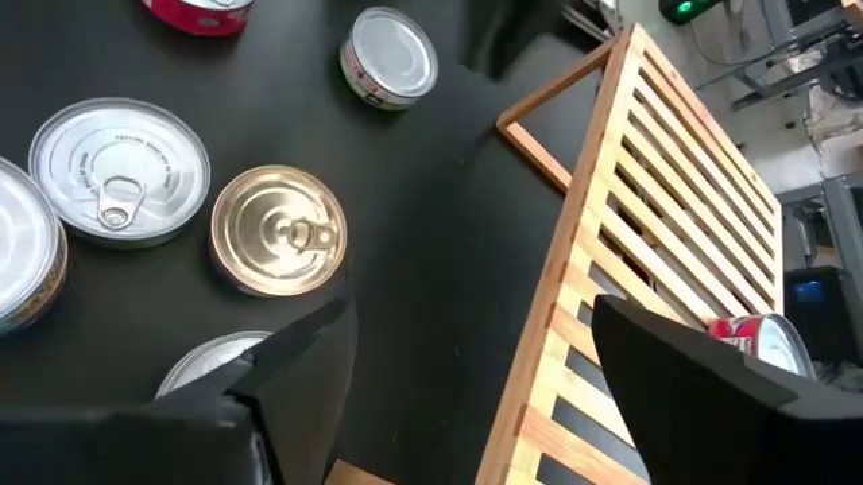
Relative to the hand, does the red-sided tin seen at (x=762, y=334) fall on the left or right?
Going by the photo, right.
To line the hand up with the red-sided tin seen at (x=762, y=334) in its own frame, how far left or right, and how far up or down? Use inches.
Move the gripper 7.8 in right and 3.7 in down.
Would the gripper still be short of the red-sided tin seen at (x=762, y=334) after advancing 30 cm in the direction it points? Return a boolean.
false
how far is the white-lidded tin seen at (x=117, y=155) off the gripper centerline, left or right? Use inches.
Maybe 7.5 in left.
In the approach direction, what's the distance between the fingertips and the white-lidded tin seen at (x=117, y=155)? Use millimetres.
The white-lidded tin seen at (x=117, y=155): 158 mm.
